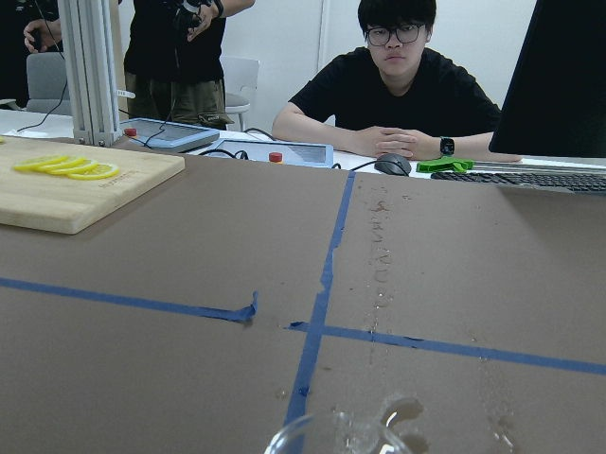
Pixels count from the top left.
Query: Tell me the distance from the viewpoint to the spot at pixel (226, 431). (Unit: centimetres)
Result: 21.7 cm
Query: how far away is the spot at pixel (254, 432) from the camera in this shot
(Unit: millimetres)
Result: 218 mm
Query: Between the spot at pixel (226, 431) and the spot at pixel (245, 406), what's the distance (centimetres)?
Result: 1.8 cm
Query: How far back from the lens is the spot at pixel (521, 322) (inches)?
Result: 12.7 in
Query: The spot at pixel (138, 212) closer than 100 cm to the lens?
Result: yep
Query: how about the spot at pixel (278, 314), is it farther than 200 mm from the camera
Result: yep
